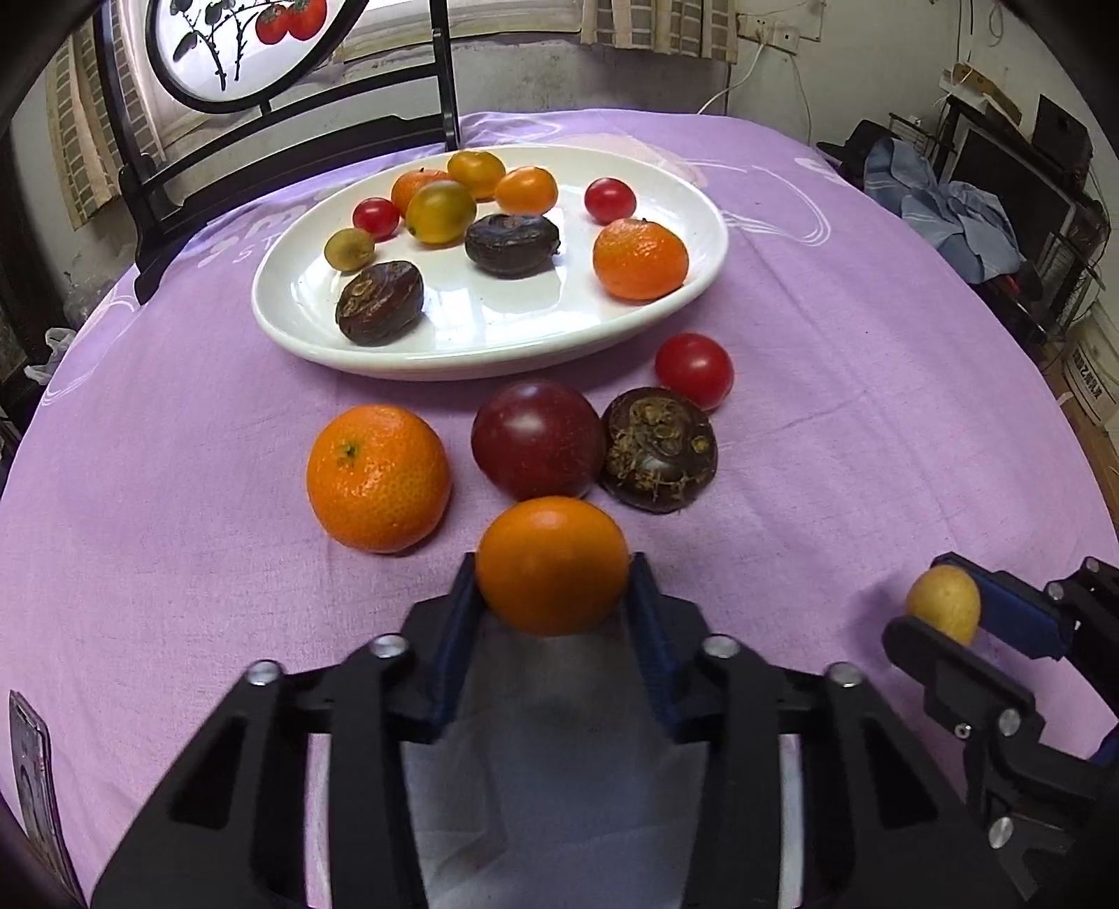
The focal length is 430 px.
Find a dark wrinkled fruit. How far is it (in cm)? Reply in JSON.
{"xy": [662, 452], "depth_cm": 12.8}
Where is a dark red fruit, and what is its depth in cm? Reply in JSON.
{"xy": [538, 440], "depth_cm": 11.5}
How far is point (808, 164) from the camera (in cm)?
32.7
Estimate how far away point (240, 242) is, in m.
0.263
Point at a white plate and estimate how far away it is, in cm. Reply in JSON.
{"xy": [480, 326], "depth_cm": 18.0}
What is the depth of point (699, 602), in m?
0.121
